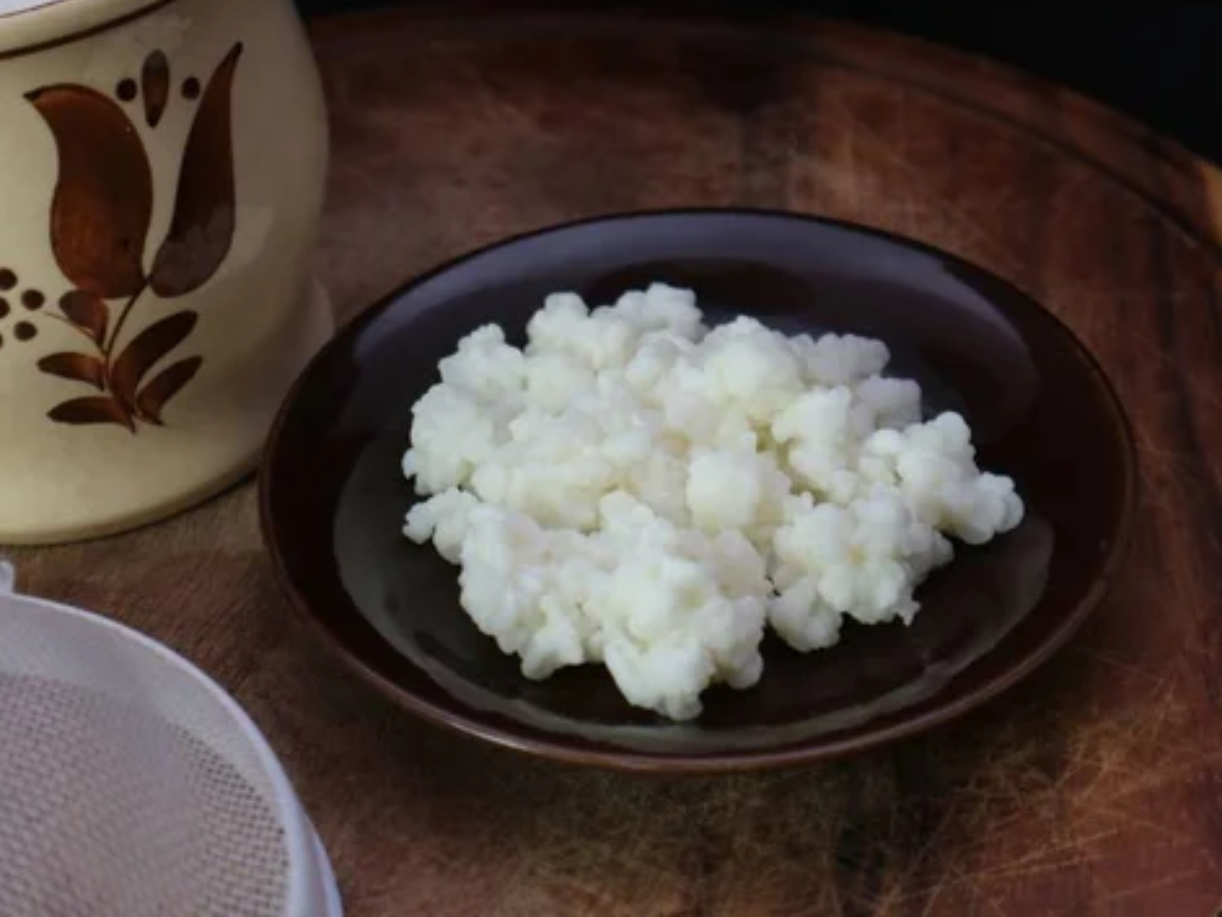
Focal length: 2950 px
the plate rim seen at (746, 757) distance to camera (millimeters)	458
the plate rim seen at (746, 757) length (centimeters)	13.5
